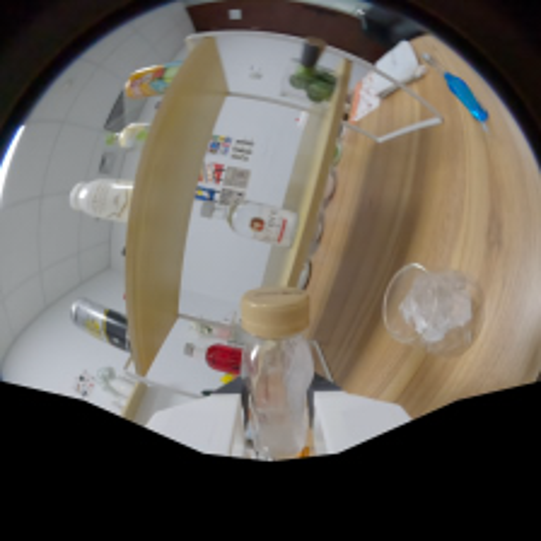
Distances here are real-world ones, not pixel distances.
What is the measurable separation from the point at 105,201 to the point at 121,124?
2.25m

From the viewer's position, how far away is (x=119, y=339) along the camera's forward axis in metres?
0.23

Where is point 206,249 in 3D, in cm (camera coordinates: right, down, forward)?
(-63.9, -22.0, 203.5)

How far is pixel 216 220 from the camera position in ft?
6.41

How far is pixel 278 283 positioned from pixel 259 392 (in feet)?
0.49

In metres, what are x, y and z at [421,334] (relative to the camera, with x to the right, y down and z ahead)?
(0.116, 0.048, 0.126)

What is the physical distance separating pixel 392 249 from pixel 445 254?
0.347 ft

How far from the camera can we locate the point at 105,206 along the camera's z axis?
179mm

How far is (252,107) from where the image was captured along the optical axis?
5.262 feet

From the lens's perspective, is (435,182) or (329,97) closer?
(329,97)

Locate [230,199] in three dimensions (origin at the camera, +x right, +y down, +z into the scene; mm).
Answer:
(-377, -688, 1890)

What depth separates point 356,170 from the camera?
44.2cm

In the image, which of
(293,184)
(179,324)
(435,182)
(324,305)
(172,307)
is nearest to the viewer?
(435,182)

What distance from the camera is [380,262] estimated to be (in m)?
0.30

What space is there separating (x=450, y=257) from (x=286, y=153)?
196.8 cm

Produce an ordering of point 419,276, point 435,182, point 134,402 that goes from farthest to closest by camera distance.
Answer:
1. point 134,402
2. point 435,182
3. point 419,276

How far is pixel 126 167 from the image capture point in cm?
168.9

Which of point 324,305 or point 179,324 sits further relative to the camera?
point 179,324

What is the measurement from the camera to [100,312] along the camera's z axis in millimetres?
233

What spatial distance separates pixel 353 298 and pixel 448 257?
207mm

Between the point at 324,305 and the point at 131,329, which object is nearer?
the point at 131,329

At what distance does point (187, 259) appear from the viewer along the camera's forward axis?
80.84 inches

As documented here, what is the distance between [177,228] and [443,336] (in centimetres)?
36.0
